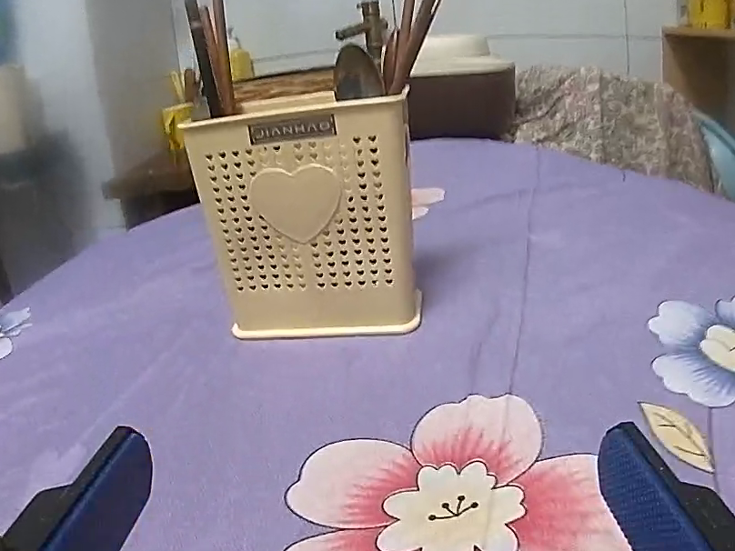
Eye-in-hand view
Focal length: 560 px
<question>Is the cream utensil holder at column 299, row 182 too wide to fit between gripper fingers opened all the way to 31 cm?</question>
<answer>No</answer>
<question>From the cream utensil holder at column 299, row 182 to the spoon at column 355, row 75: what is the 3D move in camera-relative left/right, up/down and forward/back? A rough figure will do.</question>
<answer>Right by 3 cm, up by 8 cm, forward by 3 cm</answer>
